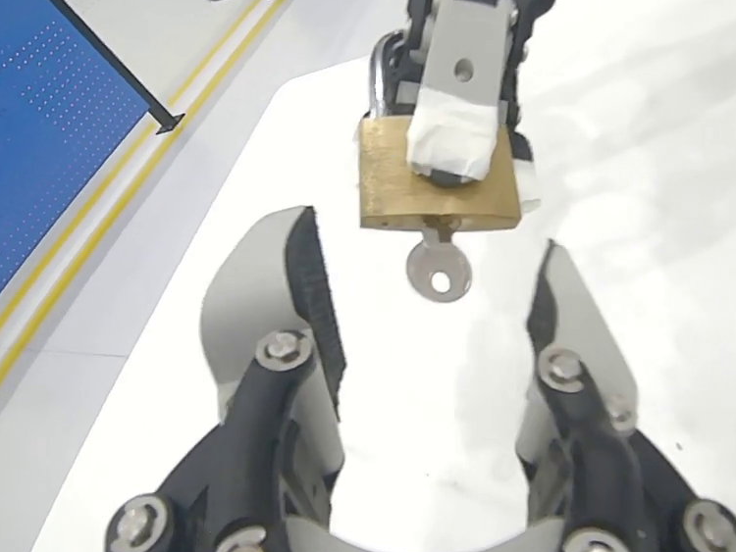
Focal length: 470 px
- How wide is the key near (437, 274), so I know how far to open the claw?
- 2.1 centimetres
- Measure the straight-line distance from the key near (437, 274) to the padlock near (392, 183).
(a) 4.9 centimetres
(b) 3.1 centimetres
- b
